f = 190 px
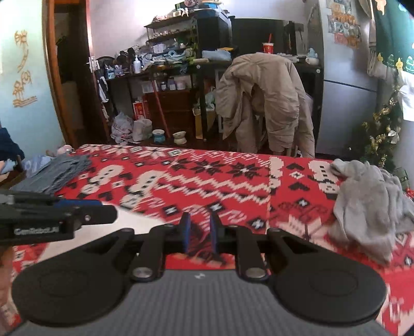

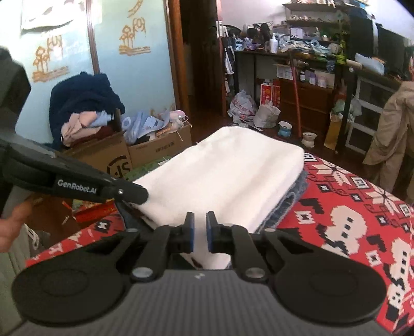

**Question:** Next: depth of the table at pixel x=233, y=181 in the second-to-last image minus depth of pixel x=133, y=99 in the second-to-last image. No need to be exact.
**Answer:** Approximately -1.8 metres

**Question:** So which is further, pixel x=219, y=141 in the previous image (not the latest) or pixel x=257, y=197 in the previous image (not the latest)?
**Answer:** Pixel x=219, y=141 in the previous image (not the latest)

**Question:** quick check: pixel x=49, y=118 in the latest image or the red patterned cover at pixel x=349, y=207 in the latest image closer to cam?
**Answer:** The red patterned cover at pixel x=349, y=207 in the latest image

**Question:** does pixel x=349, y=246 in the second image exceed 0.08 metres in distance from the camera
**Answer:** Yep

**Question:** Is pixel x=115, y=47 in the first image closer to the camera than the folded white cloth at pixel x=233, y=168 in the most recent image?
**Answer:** Nope

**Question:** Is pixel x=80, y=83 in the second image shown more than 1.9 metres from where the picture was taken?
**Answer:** Nope

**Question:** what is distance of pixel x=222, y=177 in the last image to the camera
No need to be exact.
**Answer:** Approximately 0.2 metres

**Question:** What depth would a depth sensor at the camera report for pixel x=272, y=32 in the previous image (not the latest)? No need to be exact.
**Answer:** Approximately 1.4 metres

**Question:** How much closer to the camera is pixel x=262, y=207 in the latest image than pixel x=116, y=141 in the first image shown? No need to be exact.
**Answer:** 1.8 metres

